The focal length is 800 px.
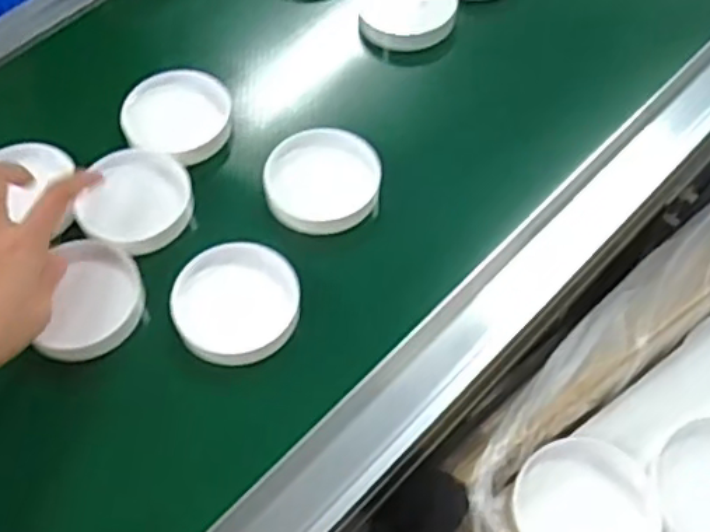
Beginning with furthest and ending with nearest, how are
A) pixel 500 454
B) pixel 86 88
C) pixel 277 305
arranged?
pixel 86 88
pixel 277 305
pixel 500 454

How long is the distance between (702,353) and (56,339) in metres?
0.40

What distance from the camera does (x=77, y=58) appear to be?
82.6 centimetres

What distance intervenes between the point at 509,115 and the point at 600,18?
230 millimetres

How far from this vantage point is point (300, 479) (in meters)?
0.45

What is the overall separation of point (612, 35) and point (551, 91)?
14.1 cm

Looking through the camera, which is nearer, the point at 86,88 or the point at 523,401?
the point at 523,401

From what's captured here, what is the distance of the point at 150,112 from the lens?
58.1 centimetres

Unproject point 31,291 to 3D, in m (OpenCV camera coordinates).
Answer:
(-0.187, 0.015, 0.456)

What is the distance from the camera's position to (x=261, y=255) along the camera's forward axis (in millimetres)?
510

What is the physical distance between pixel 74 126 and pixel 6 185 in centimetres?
40.5

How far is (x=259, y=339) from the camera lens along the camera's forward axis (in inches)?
19.46

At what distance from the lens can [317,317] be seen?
1549mm

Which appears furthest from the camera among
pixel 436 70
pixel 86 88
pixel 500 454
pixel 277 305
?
pixel 436 70

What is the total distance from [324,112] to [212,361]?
113.0cm

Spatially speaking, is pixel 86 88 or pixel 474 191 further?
pixel 474 191

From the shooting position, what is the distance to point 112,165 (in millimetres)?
557

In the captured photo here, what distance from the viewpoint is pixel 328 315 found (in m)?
1.56

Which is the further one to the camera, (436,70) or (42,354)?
(436,70)

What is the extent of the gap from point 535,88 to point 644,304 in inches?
43.63

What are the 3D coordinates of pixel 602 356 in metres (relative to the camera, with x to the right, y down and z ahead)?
(0.143, 0.052, 0.472)

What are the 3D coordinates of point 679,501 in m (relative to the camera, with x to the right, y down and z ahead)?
(0.180, 0.131, 0.456)

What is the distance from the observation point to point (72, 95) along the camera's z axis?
33.57 inches
